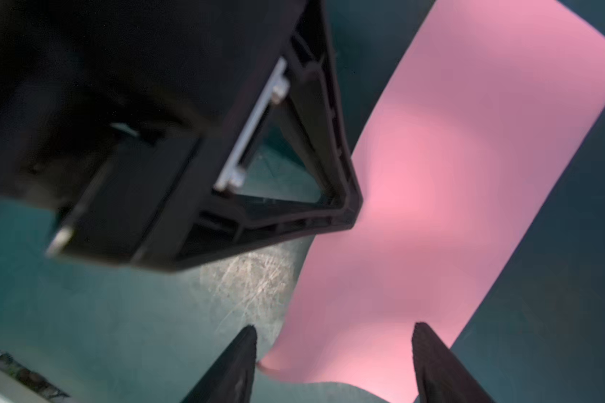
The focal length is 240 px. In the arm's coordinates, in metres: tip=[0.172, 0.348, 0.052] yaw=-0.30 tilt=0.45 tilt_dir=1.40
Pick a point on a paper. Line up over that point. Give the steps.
Paper: pixel (448, 187)
Spot straight below the gripper: (329, 294)
Error right in the image ≈ 0.064 m
Error up in the image ≈ 0.055 m
Image right, in the arm's axes = (cos(yaw), sin(yaw)) = (cos(-0.30), sin(-0.30)) = (0.955, -0.296)
Image up, in the arm's axes = (-sin(yaw), cos(yaw)) = (0.296, 0.955)
Move = error right × image right + error up × image up = 0.064 × (0.955, -0.296) + 0.055 × (0.296, 0.955) = (0.077, 0.034) m
New position = tip + move = (0.172, 0.348) + (0.077, 0.034) = (0.249, 0.382) m
Distance to move = √(0.077² + 0.034²) = 0.084 m
Lined up before moving (within 0.02 m)? 0.084 ≥ 0.02, so no
